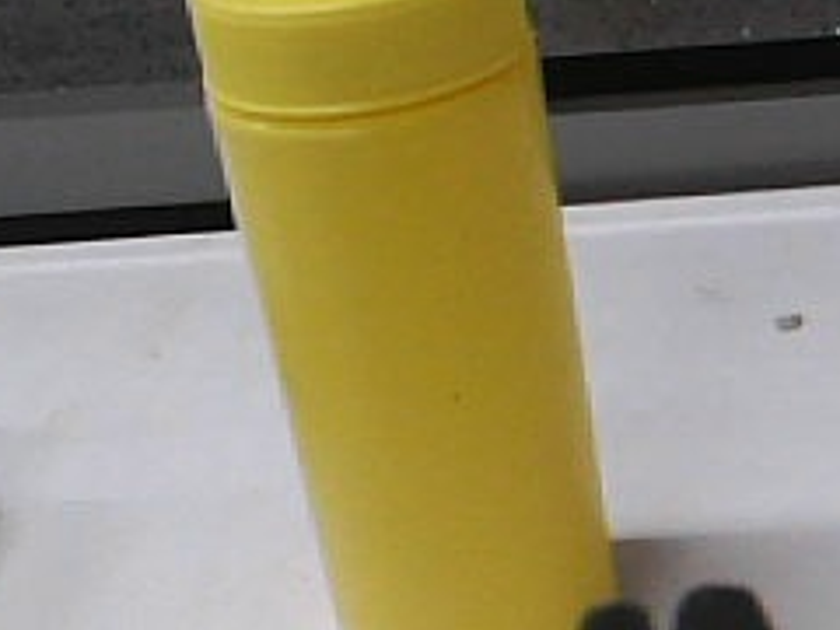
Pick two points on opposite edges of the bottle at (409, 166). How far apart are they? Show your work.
Actual size ≈ 5.9 cm
Edges: (236, 206), (547, 136)
Size in pixels = √((547 − 236)² + (206 − 136)²) = 319 px
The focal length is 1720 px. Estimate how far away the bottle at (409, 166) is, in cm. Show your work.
Depth = focal length × actual size / size in pixels = 1720 × 5.9 / 319 = 31.8 cm
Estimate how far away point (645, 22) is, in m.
0.566
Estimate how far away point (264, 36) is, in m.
0.298
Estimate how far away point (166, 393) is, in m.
0.513
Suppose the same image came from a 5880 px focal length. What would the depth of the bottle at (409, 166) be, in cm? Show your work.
Depth = focal length × actual size / size in pixels = 5880 × 5.9 / 319 = 108.8 cm
